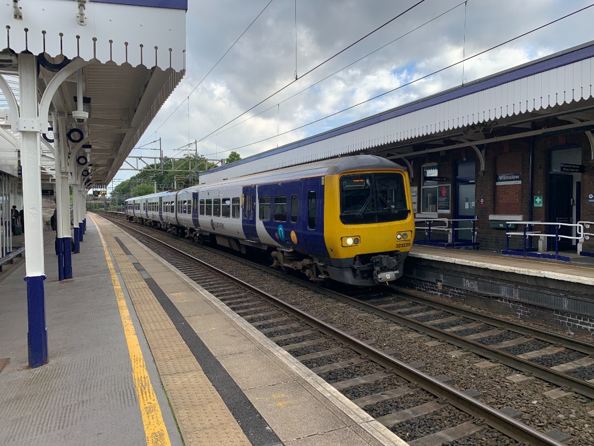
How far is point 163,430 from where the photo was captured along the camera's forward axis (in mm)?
3299

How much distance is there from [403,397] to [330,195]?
14.7 ft

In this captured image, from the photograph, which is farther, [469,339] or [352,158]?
[352,158]

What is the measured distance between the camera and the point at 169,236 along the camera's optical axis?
83.6 feet

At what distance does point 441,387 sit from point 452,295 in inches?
187

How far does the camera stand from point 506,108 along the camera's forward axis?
8164mm

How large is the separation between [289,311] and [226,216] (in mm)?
7285

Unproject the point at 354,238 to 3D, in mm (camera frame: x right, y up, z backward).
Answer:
(1128, -297, -8086)

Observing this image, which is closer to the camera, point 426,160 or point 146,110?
point 146,110

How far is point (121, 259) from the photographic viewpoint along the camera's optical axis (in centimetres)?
1411

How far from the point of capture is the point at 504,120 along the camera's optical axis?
387 inches

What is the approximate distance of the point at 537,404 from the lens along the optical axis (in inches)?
161

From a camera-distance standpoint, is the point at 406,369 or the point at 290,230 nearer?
the point at 406,369

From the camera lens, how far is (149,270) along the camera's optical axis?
1193 cm

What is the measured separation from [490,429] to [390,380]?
1234 mm

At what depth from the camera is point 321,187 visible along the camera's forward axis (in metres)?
8.32

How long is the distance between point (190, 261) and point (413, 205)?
321 inches

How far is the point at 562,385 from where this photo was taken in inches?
176

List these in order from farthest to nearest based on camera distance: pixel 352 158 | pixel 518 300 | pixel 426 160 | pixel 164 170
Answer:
pixel 164 170
pixel 426 160
pixel 352 158
pixel 518 300

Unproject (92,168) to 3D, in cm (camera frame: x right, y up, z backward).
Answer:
(-1160, 311, -2339)

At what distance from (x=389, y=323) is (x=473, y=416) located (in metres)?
2.96

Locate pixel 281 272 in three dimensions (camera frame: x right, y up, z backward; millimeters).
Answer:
(-421, -1369, -11453)

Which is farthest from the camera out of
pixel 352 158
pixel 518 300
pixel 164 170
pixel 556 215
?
pixel 164 170
